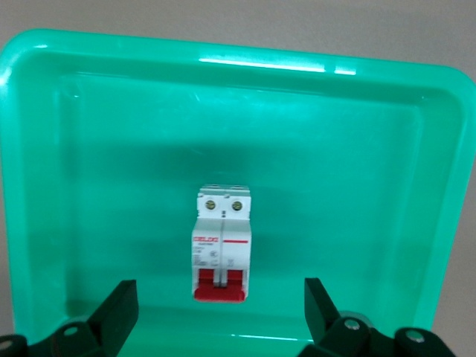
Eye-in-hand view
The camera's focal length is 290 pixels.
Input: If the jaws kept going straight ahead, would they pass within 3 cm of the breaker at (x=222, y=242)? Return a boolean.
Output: true
